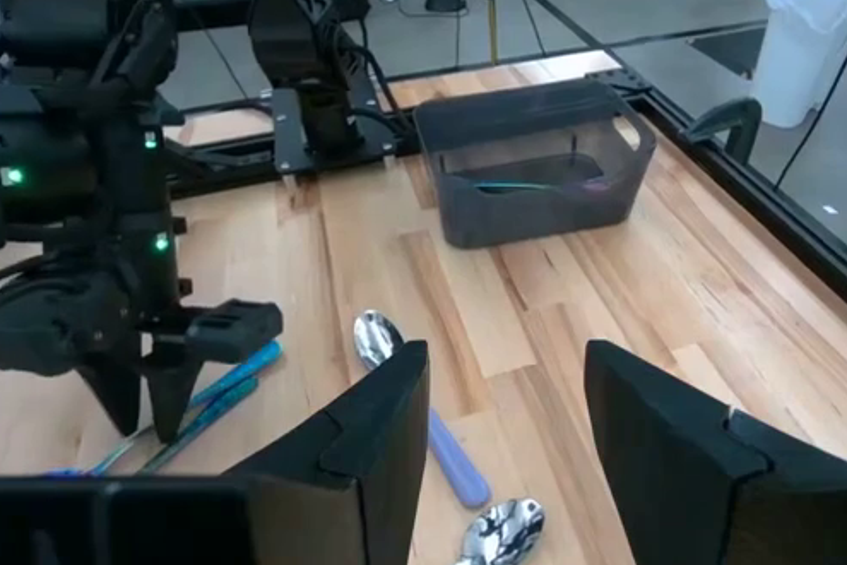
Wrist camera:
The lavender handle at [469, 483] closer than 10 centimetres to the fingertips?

no

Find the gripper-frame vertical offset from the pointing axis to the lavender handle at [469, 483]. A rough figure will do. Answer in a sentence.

Move the gripper 19 centimetres down.

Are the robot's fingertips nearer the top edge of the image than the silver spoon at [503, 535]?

Yes.

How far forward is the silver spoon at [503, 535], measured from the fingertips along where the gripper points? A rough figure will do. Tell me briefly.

About 14 centimetres along the axis.

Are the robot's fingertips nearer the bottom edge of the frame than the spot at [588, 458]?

No.

